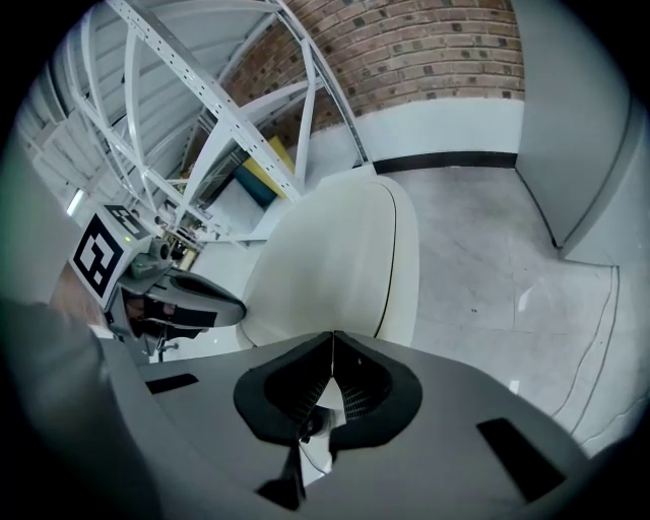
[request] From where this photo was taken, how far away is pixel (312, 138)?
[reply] 80.1 cm
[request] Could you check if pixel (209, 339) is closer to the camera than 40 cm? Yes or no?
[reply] no
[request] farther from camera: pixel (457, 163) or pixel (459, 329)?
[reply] pixel (457, 163)
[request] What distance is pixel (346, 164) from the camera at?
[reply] 74.8 cm
